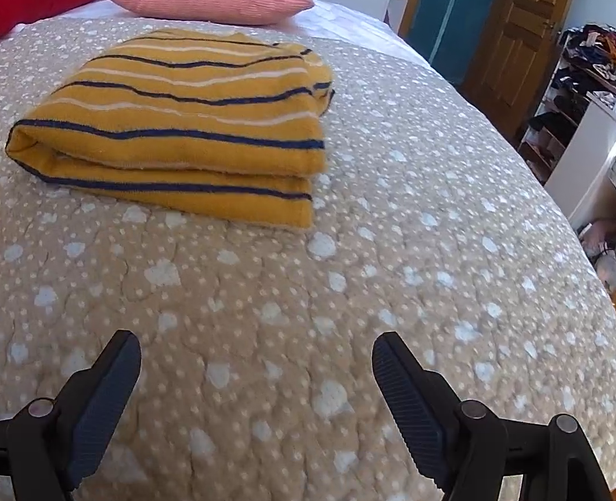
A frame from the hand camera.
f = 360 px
Depth-wise, the spot at <128, 296> or the spot at <335, 38>: which comes first?
(1) the spot at <128, 296> (2) the spot at <335, 38>

1

Work out whether the spot at <107, 257> or the spot at <355, 83> is the more distant one.
(1) the spot at <355, 83> (2) the spot at <107, 257>

1

Are the camera and the spot at <258, 420> separated by more than 0.3m?
(1) Yes (2) No

2

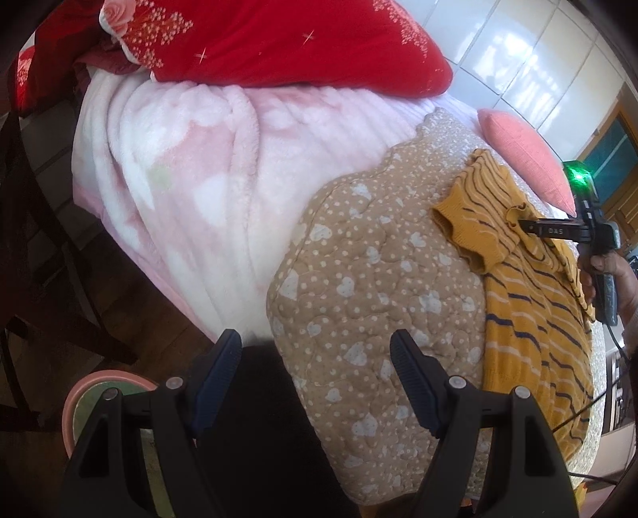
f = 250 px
Depth-wise, the spot at <164, 216> or the spot at <220, 373>: which comes first?
(1) the spot at <220, 373> (2) the spot at <164, 216>

1

Work out whether the spot at <225, 119> or the spot at <398, 108> is the more distant one.
(1) the spot at <225, 119> (2) the spot at <398, 108>

2

Are the camera and the spot at <329, 71> separated by more than 0.2m?
(1) Yes (2) No

1

